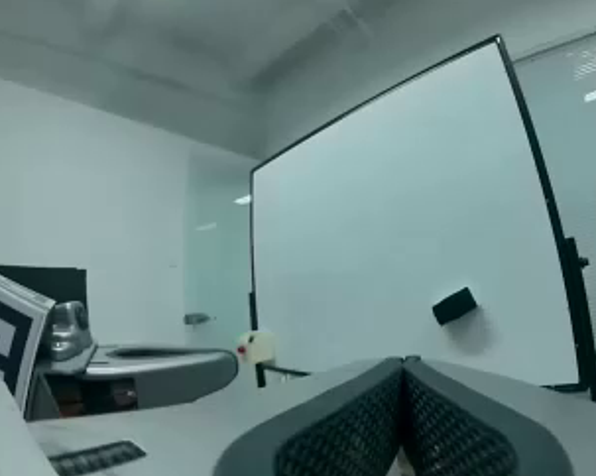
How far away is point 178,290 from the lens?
7.522 feet

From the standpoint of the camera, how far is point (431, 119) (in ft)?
2.306

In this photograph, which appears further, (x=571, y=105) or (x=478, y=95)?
(x=571, y=105)

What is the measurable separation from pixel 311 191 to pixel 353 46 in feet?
6.702

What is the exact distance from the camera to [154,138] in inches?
94.72

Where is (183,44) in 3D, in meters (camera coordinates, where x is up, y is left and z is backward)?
(1.748, 1.188, -2.573)

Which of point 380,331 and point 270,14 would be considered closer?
point 380,331

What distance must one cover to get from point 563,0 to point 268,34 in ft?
8.021

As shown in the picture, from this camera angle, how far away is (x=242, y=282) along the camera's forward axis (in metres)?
2.552

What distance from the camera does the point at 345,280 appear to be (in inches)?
36.13

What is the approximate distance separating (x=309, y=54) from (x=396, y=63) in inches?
41.92

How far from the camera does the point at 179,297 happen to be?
89.85 inches

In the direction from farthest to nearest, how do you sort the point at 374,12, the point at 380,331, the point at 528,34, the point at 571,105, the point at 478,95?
the point at 374,12, the point at 528,34, the point at 571,105, the point at 380,331, the point at 478,95

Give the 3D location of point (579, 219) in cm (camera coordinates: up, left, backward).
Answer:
(6.1, -139.7, -105.4)

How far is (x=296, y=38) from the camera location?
249.6 centimetres

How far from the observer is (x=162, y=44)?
2.553m

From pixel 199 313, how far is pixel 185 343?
0.764ft

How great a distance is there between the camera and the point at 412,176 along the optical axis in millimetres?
744

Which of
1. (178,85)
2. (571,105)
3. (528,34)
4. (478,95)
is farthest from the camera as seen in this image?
(178,85)

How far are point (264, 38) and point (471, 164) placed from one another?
264.9 centimetres

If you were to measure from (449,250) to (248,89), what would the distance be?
118.63 inches

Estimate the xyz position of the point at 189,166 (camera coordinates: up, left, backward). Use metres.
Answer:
(0.574, 0.919, -2.537)

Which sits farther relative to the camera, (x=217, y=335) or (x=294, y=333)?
(x=217, y=335)
